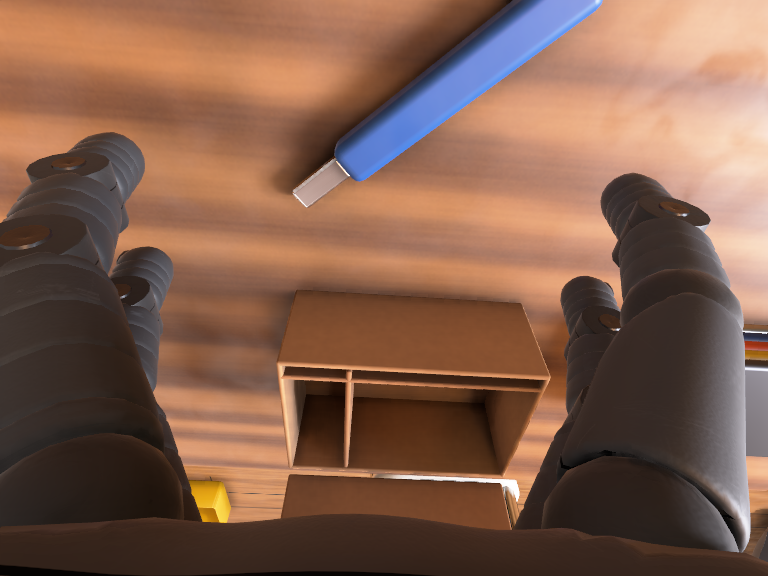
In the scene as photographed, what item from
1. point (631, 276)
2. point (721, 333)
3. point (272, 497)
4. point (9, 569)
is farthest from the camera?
point (272, 497)

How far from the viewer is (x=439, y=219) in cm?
22.9

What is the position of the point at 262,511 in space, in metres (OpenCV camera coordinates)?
(-0.553, 1.017, 1.936)

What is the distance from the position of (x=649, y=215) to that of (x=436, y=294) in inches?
6.50

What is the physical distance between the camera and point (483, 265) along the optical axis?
247mm

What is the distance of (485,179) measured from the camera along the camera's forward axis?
0.215m

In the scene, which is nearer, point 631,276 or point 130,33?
point 631,276

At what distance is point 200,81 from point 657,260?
190 millimetres

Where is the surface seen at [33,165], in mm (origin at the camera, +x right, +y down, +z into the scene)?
(-78, -27, 94)

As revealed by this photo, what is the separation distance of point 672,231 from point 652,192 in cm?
2.3

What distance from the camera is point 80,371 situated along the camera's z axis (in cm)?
5.0

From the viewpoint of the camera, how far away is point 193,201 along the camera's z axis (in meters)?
0.223

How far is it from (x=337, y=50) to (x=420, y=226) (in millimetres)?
93

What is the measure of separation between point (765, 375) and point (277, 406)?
1.039 feet

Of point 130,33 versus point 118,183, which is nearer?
point 118,183

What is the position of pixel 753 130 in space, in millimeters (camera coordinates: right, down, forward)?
(173, -74, 199)

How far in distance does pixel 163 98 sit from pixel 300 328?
12.7cm

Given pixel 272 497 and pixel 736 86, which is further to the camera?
pixel 272 497

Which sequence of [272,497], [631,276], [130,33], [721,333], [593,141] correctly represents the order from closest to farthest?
[721,333] → [631,276] → [130,33] → [593,141] → [272,497]

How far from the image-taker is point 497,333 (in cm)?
24.0

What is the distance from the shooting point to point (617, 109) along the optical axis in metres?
0.194

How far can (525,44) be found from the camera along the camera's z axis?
0.163m

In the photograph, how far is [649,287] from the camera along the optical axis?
79mm
